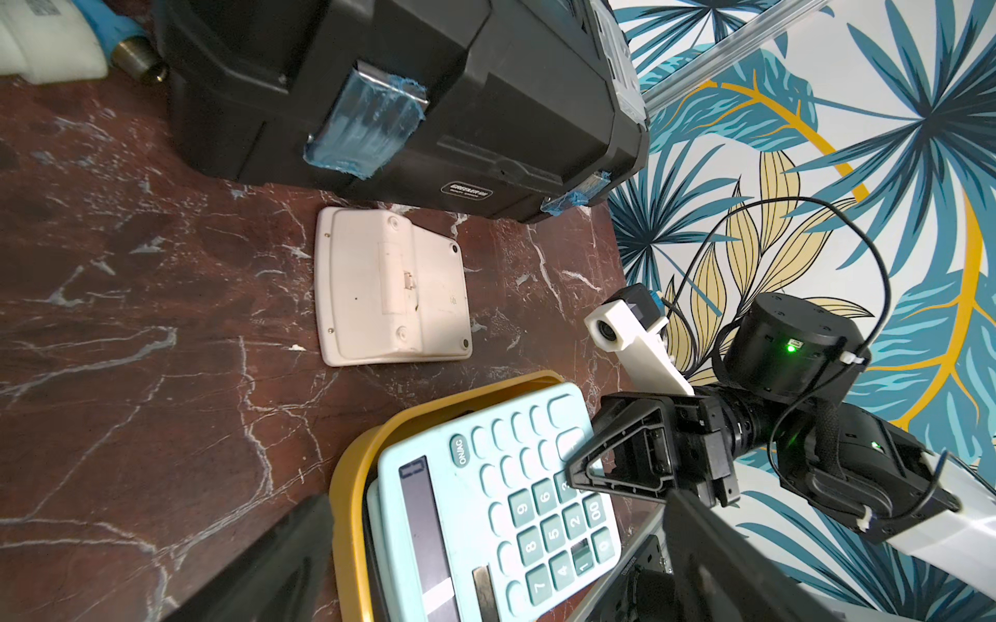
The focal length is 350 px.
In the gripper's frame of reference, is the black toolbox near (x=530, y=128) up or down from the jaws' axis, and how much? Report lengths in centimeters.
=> Up: 8.4 cm
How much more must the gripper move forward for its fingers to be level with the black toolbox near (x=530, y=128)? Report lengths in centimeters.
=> 22.8 cm
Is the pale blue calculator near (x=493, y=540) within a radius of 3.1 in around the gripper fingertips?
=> No
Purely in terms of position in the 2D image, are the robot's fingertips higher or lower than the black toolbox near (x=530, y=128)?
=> Lower
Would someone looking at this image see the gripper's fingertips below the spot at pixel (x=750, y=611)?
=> No
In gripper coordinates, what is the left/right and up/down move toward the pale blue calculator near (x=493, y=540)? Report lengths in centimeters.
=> Left: 0.3 cm, then down: 11.8 cm
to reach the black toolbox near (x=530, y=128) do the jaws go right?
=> Yes
